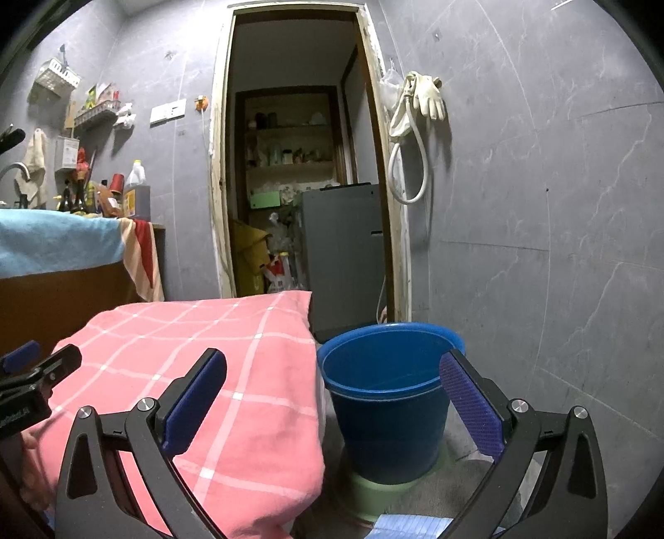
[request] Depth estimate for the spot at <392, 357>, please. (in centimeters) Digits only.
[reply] 53.3
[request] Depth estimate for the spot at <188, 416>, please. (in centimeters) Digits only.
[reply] 6.8
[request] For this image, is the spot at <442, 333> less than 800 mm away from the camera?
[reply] yes
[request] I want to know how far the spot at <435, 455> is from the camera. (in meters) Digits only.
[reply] 0.381
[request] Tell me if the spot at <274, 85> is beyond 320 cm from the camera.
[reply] no
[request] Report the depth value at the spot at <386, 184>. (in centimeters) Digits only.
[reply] 99.3
